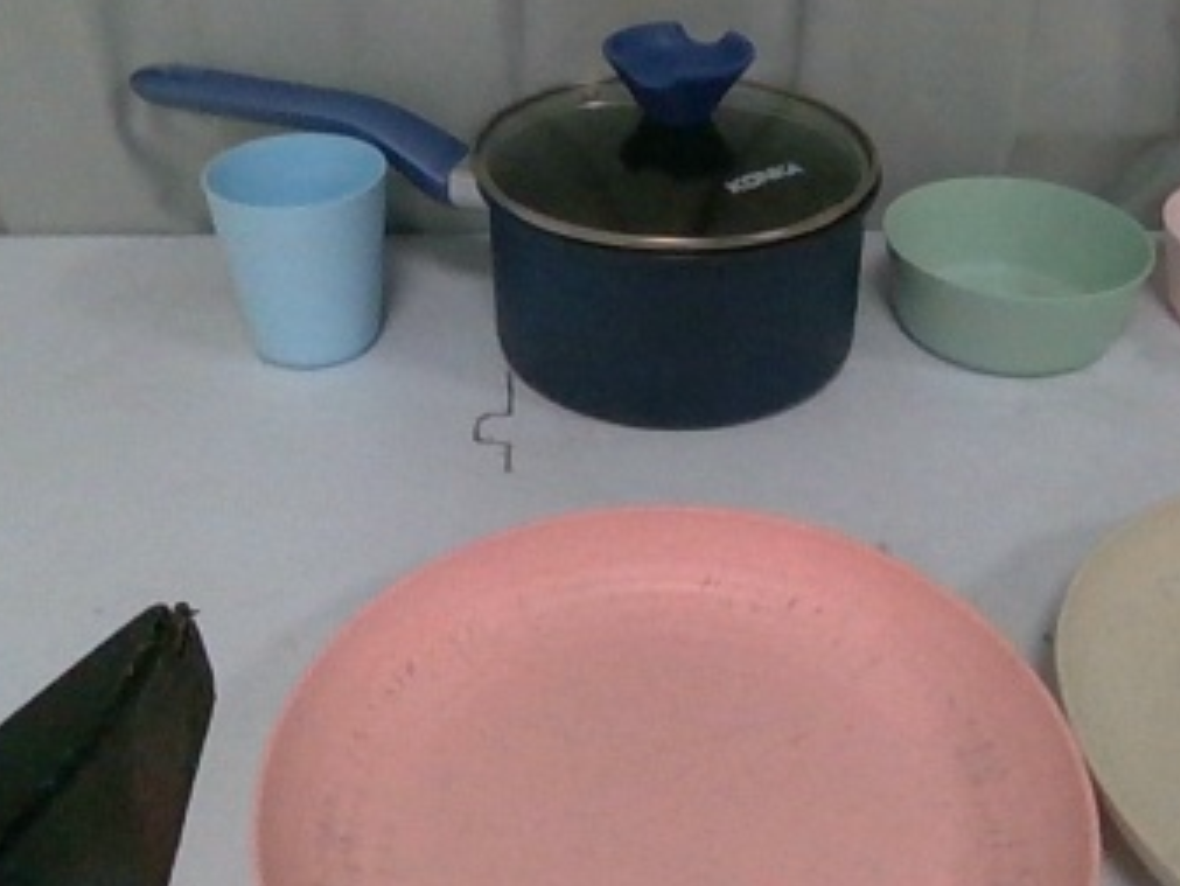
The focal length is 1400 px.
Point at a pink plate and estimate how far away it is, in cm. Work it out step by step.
Pixel: (677, 828)
Edge pixels: (257, 826), (1094, 826)
Size in pixels = 1094 - 257 = 837 px
True size ~ 22.5 cm
Depth = focal length * true size / size in pixels = 1400 * 22.5 / 837 = 37.6 cm
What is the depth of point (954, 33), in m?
0.653
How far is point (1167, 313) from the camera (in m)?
0.668
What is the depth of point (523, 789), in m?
0.413
